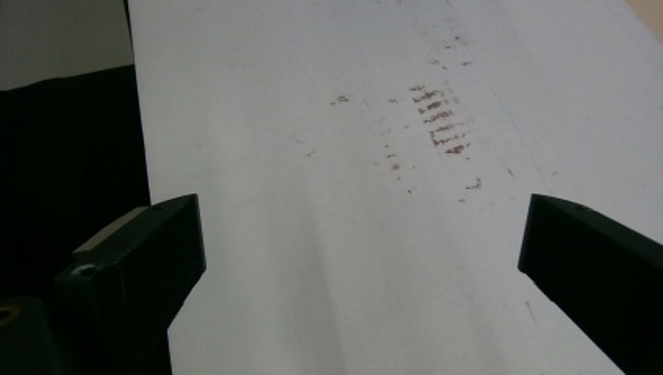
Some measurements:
does the surface at x=265, y=117 exceed 5 inches in distance from the camera
Return a boolean. true
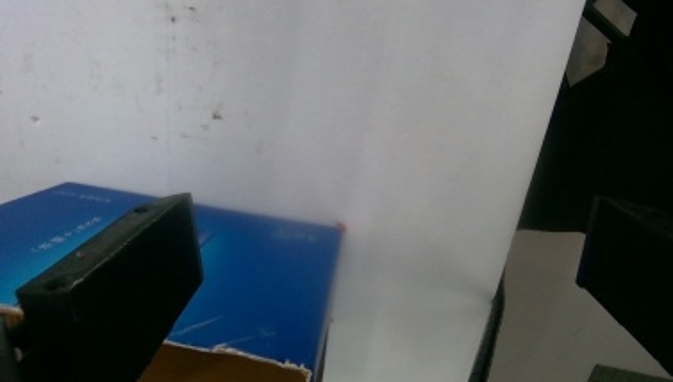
does the surface at x=236, y=38 exceed 20 inches in distance from the camera
Return a boolean. false
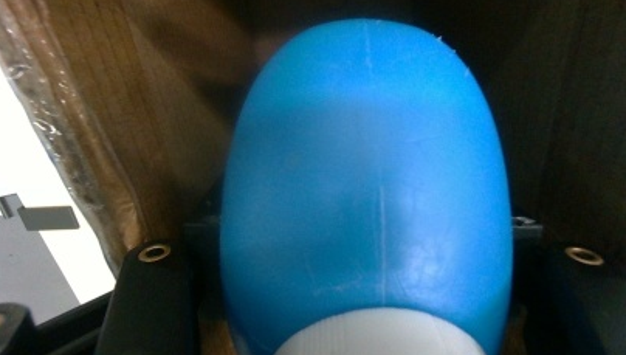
does the surface at x=547, y=287 exceed 2 inches in distance from the camera
Return a boolean. true
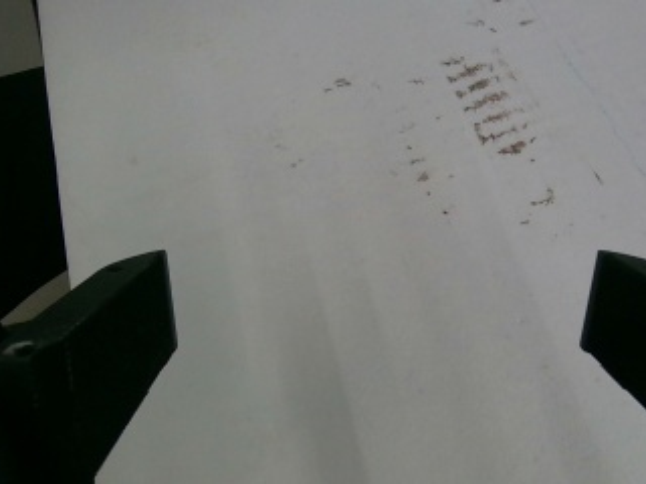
does the surface at x=630, y=130 exceed 20 inches in distance from the camera
Return a boolean. false
